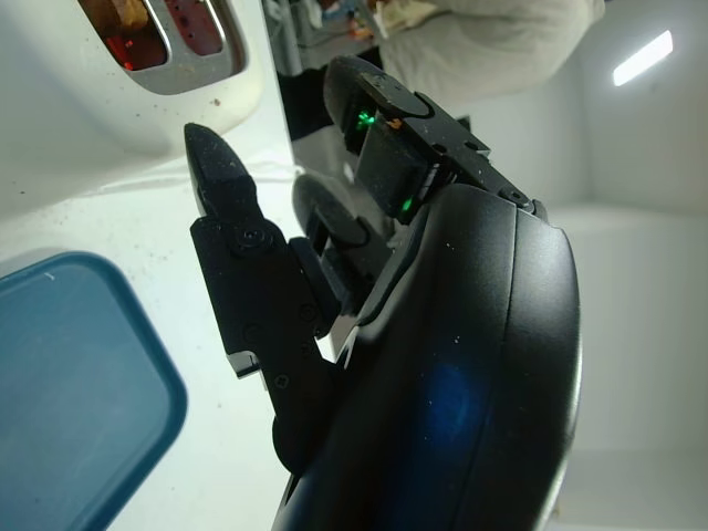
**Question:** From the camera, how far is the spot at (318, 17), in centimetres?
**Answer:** Maybe 267.5 centimetres.

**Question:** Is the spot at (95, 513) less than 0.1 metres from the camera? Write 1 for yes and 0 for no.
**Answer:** 0

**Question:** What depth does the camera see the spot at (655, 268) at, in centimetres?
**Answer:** The spot at (655, 268) sits about 246.6 centimetres away.

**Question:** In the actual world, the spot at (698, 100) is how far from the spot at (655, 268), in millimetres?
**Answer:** My estimate is 1246 millimetres.

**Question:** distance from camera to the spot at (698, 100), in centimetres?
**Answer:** The depth is 227.5 centimetres.

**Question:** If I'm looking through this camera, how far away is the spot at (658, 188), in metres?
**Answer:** Depth: 2.565 metres.

